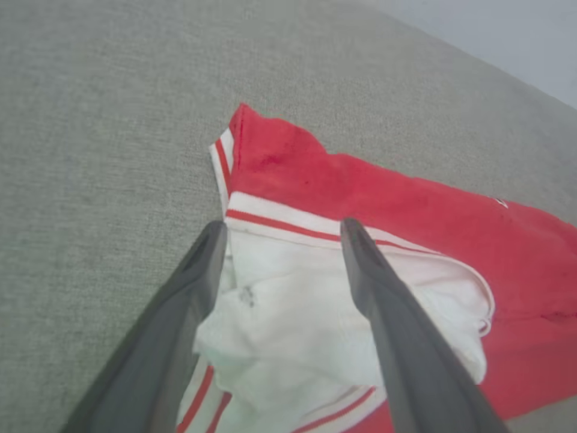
Is the distance from the camera to the spot at pixel (254, 30) greater than the distance to the spot at pixel (561, 199)? Return a boolean.

False

Find the depth of the spot at pixel (422, 104). Measure in metres. Roughly is fine.

0.27 meters from the camera.

What's the depth of the spot at pixel (308, 22) in this frame (metres)? Roughly is fine.

Looks like 0.27 meters.

Which one is less deep in the scene, the spot at pixel (264, 208) or the spot at pixel (402, 102)?

The closer one is the spot at pixel (264, 208).

Kindly provide the distance between the spot at pixel (264, 208) and the spot at pixel (402, 102). Measure in metres. Roughly is fine.

0.18 meters or so.

